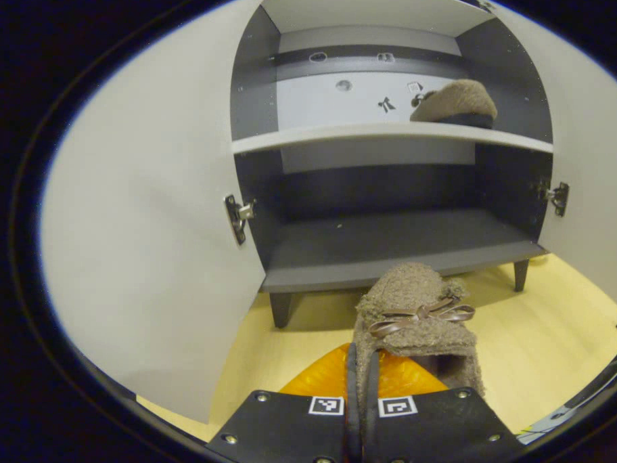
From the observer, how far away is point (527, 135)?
0.648 ft

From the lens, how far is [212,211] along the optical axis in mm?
197

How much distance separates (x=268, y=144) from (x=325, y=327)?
12.47 inches

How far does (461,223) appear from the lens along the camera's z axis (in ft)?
1.125

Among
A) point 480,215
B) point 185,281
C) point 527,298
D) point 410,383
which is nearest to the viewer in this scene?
point 410,383

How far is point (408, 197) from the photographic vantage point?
17.95 inches

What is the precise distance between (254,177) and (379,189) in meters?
0.287

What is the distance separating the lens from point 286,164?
466 millimetres

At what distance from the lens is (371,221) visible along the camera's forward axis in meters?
0.411

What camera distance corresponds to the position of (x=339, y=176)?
0.462 meters

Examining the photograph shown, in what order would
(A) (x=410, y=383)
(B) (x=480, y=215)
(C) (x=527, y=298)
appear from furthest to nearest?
(B) (x=480, y=215) → (C) (x=527, y=298) → (A) (x=410, y=383)

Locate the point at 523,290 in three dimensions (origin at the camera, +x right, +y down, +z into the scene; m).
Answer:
(0.429, 0.139, 0.260)

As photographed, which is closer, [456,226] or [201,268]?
[201,268]

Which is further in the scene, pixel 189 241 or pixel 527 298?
pixel 527 298

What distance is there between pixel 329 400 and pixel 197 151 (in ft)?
0.728

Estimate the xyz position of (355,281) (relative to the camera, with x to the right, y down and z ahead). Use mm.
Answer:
(56, 70, 255)

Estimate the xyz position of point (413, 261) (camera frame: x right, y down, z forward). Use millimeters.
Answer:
(139, 46, 261)

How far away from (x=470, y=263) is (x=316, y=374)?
259 mm

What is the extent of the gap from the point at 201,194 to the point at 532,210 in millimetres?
508

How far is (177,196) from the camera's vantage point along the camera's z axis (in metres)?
0.150

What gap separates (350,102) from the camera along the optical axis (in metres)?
0.399

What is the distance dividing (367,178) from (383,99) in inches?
8.75

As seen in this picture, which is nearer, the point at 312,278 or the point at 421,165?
the point at 312,278
